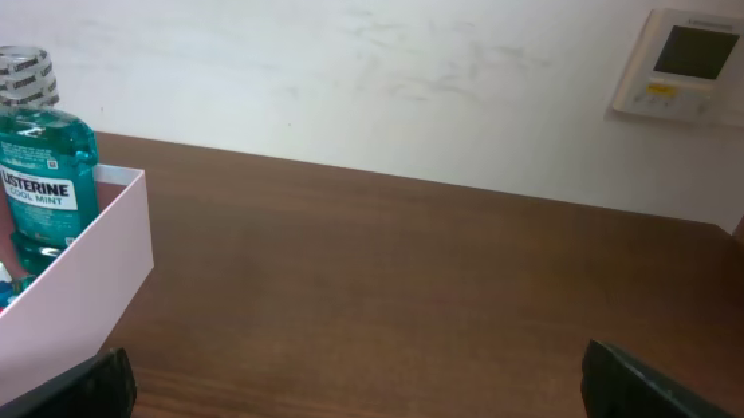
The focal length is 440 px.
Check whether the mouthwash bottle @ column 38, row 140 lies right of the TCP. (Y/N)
N
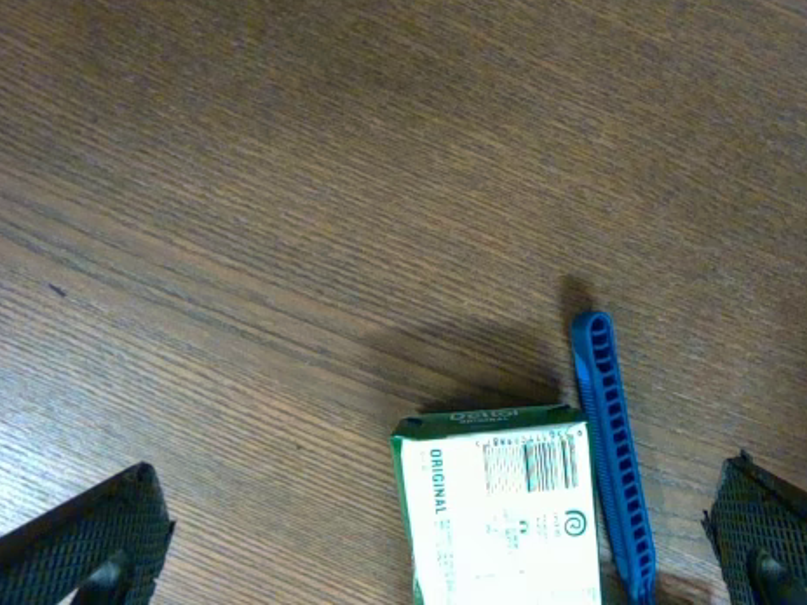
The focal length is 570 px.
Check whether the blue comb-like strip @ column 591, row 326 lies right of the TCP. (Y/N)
Y
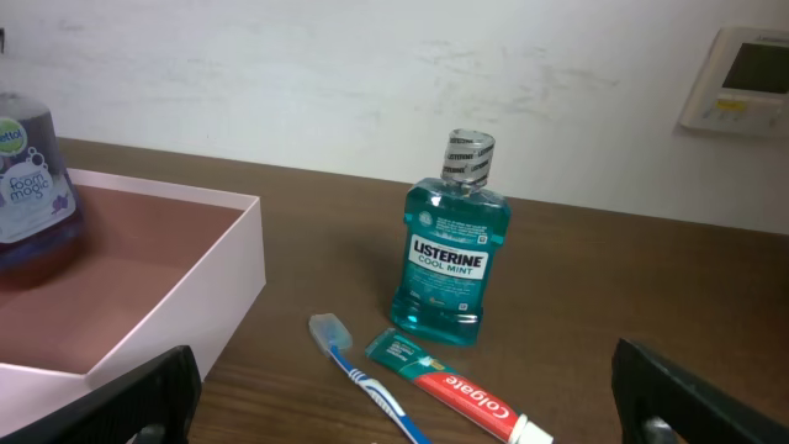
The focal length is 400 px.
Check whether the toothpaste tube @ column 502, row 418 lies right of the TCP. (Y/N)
Y
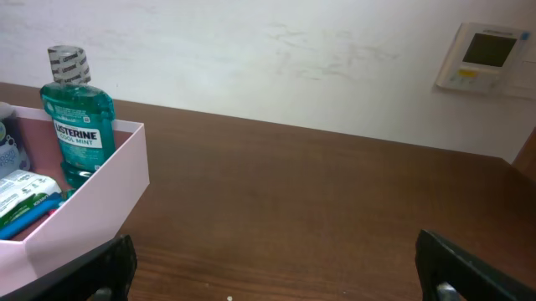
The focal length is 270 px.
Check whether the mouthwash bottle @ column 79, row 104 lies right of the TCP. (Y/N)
N
